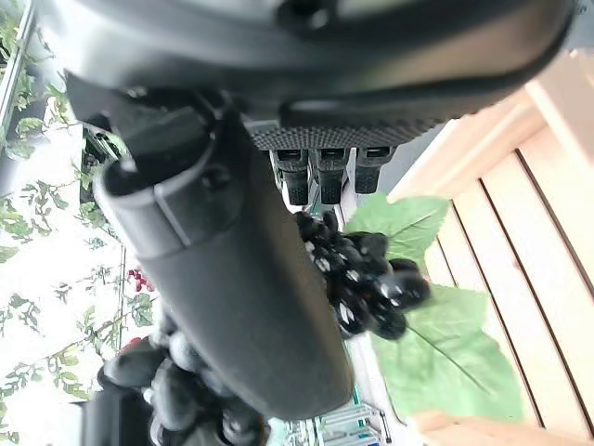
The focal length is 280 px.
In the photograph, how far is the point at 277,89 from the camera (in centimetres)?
5.4

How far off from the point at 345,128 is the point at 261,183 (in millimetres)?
25

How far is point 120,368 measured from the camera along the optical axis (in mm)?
168

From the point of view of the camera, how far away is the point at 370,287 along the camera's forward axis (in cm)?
14.1

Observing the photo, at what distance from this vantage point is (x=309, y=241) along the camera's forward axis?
6.88 inches

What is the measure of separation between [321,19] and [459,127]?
32.8 centimetres

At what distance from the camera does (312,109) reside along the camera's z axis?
5.9 cm

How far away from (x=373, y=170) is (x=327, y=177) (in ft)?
0.088

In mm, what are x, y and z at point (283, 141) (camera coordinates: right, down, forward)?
(-3, -26, 82)

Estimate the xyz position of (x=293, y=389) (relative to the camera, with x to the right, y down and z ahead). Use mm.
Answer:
(0, 48, 85)

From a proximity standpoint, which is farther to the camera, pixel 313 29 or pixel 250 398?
pixel 250 398

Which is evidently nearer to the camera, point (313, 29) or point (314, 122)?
point (313, 29)

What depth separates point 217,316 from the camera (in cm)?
7.1

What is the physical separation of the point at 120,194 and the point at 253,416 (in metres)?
0.159

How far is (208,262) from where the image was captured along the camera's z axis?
0.210 ft

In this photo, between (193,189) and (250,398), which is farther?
(250,398)

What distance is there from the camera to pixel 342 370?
0.096 meters
